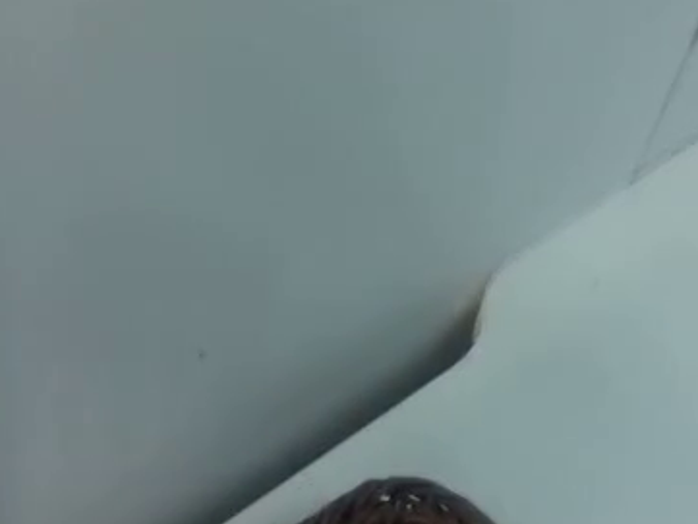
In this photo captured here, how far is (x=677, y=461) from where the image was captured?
52.4 centimetres

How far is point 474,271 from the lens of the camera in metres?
0.568

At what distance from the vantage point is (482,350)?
0.550 metres

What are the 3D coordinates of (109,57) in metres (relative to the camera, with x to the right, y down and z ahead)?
(-0.061, -0.052, 0.307)

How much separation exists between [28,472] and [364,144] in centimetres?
16.5

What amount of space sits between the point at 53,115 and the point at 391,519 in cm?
19.3

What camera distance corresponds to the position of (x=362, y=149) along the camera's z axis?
1.388 ft

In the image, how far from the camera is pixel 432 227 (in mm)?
505

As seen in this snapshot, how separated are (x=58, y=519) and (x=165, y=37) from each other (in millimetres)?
213

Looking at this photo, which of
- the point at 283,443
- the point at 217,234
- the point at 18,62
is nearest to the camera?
the point at 18,62

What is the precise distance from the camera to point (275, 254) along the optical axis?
429mm

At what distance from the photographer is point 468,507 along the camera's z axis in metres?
0.420

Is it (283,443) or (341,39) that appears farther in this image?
(283,443)

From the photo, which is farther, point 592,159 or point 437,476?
point 592,159

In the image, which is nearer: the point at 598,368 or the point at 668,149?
the point at 598,368

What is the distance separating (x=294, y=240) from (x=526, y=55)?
117 millimetres

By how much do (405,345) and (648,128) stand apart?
6.54 inches

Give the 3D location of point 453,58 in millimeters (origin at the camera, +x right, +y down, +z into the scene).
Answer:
(37, -72, 426)

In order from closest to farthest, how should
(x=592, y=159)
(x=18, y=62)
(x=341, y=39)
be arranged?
(x=18, y=62) < (x=341, y=39) < (x=592, y=159)

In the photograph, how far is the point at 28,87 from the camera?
29.4 centimetres

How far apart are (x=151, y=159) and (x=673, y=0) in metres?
0.277

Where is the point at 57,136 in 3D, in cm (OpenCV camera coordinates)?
(-7.6, -3.3, 31.2)

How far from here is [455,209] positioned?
20.06 inches
